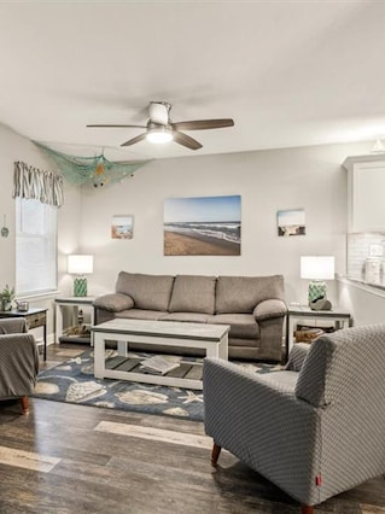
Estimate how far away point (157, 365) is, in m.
3.914
